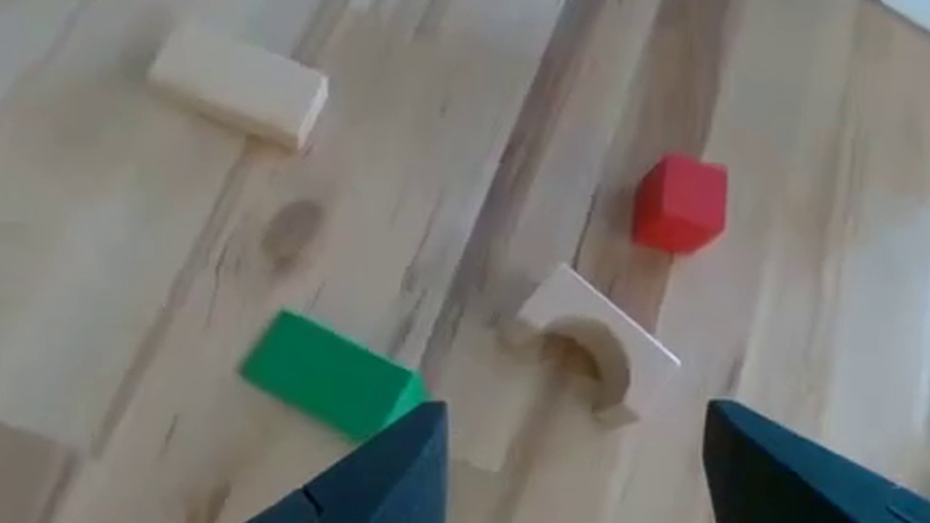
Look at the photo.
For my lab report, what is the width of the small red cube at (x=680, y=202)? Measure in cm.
Around 3.9 centimetres, I'd say.
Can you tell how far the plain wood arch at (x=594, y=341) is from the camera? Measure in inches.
It's 10.8 inches away.
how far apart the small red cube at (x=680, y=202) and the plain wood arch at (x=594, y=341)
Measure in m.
About 0.068 metres.
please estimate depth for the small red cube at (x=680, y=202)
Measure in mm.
About 286 millimetres from the camera.
